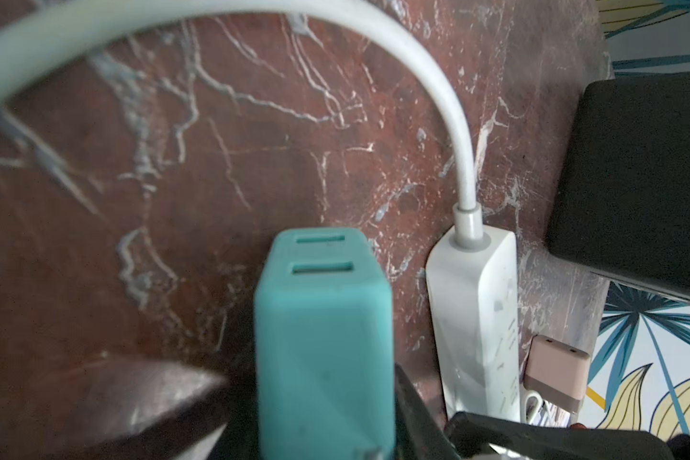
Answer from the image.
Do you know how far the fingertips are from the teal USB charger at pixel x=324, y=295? I estimate 5.0 cm.
